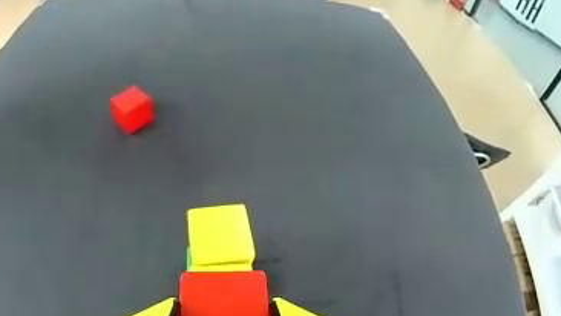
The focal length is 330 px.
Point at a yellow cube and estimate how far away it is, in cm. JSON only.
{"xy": [221, 241], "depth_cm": 15.5}
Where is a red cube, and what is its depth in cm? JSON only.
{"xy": [132, 111], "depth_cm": 28.5}
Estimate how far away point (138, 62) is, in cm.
36.7
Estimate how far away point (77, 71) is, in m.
0.351
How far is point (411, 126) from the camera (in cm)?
35.4
